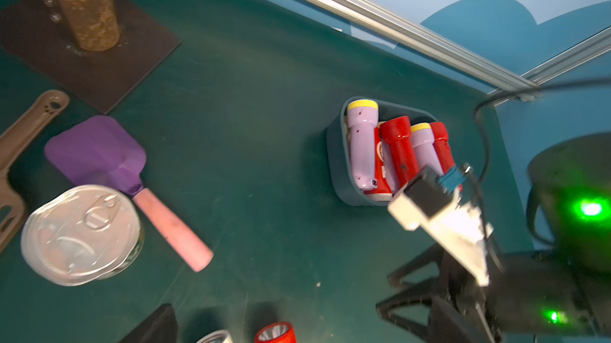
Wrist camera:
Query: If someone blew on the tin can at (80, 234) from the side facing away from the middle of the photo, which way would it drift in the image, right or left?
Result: right
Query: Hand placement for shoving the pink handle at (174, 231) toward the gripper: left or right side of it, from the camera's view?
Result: left
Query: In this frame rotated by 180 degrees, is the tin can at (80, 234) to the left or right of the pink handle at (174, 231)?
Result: right
